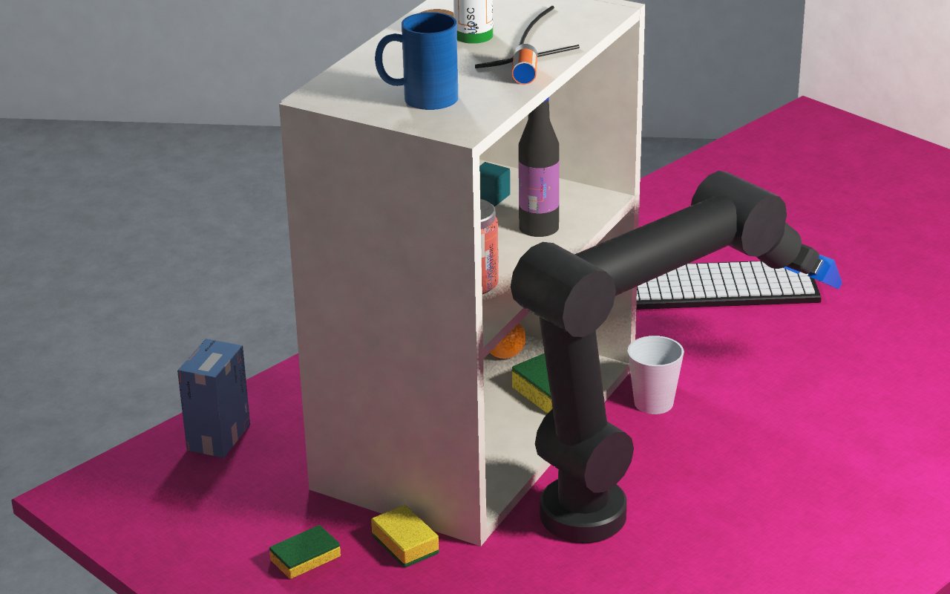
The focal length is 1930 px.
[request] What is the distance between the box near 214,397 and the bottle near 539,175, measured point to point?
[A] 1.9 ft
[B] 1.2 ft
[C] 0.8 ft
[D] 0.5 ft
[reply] [A] 1.9 ft
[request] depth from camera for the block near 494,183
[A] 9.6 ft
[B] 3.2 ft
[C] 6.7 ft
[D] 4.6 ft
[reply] [A] 9.6 ft
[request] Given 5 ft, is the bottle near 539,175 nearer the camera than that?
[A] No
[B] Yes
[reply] [A] No
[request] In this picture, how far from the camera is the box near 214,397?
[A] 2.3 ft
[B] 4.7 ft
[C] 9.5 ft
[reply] [C] 9.5 ft
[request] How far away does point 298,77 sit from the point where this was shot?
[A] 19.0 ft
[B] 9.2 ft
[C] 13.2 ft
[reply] [A] 19.0 ft
